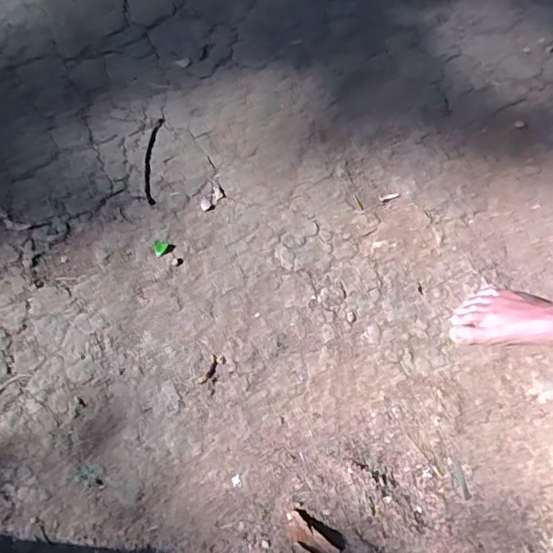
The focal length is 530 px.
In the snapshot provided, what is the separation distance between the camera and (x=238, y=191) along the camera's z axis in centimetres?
88.2

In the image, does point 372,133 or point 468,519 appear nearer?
point 468,519

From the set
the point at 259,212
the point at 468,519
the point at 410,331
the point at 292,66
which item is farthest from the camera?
the point at 292,66

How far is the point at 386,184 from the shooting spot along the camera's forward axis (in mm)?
888

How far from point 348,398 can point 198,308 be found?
262 mm

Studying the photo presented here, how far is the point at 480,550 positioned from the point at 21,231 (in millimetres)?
819

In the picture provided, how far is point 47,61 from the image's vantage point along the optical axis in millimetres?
966

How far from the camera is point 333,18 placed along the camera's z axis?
100.0cm

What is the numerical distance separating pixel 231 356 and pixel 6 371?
330 millimetres

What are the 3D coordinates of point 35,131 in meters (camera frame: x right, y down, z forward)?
(-0.415, -0.250, 0.911)

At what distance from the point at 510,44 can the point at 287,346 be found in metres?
0.707

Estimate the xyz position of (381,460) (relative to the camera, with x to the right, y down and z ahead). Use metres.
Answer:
(0.144, 0.254, 0.728)

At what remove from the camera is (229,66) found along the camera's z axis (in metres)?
0.966

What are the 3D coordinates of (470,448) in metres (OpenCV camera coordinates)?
(0.271, 0.240, 0.737)

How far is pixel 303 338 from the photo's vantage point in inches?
31.30

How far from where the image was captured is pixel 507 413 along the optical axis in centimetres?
75.5

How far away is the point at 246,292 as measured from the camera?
82.0 centimetres

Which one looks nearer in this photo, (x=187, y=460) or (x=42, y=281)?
(x=187, y=460)

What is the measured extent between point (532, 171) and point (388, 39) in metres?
0.364

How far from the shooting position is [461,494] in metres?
0.711

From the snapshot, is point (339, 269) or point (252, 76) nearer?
point (339, 269)

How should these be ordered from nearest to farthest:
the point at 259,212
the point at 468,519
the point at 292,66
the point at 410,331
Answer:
the point at 468,519, the point at 410,331, the point at 259,212, the point at 292,66

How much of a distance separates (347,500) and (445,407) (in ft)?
0.623
